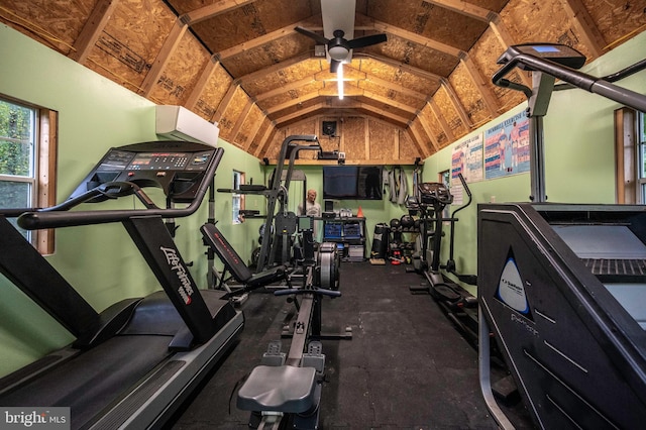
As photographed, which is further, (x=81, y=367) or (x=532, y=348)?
(x=81, y=367)

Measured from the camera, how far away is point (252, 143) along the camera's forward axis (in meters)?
5.36

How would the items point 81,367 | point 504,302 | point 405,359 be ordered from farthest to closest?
1. point 405,359
2. point 81,367
3. point 504,302

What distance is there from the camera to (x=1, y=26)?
4.99 ft

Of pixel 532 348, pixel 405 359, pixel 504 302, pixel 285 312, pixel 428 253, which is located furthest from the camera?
pixel 428 253

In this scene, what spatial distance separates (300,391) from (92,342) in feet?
5.67

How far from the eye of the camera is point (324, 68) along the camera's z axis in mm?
4098

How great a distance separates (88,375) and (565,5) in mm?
4139

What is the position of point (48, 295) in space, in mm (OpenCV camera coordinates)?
(-1725, 505, 1574)

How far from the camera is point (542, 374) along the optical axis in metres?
1.04

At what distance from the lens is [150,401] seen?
4.16 feet

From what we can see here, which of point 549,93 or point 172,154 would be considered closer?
point 549,93

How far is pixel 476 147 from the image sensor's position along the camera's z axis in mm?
3393

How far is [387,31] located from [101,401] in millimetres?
4198

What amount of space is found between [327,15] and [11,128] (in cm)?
281

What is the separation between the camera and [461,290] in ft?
11.3

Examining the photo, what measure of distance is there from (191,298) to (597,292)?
2010mm

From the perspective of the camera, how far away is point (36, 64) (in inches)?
66.6

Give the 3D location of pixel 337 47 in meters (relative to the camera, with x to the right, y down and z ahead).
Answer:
(0.17, -1.93, 2.89)

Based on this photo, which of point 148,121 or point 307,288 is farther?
point 148,121

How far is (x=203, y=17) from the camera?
8.26ft

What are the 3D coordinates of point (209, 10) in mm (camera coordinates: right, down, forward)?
(-1142, -2056, 2516)

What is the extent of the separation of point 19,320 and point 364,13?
4.15 m
